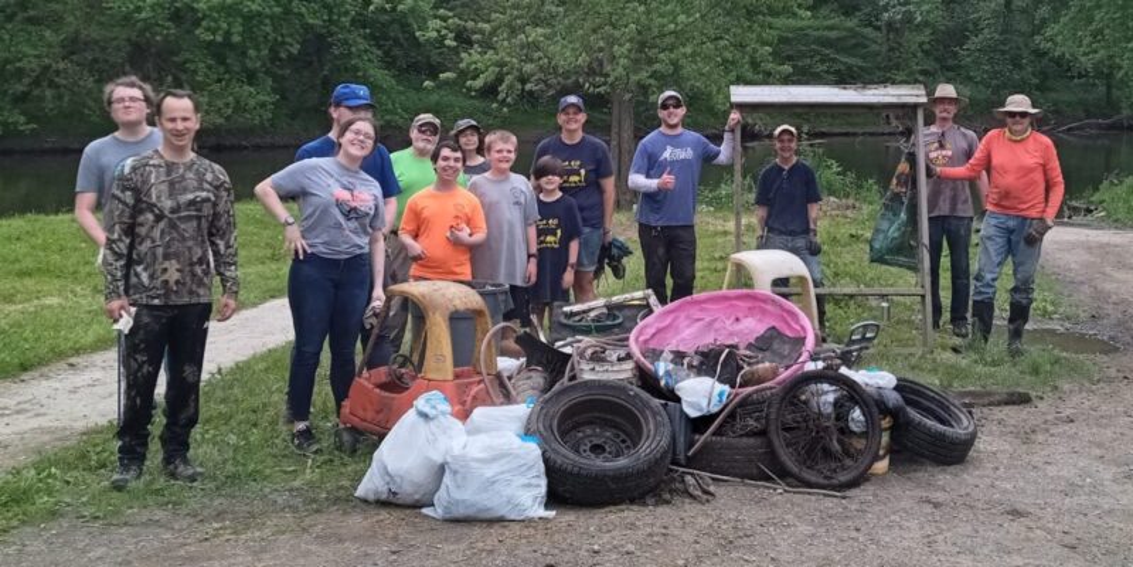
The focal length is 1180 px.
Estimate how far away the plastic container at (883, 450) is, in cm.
568.4
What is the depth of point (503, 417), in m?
5.465
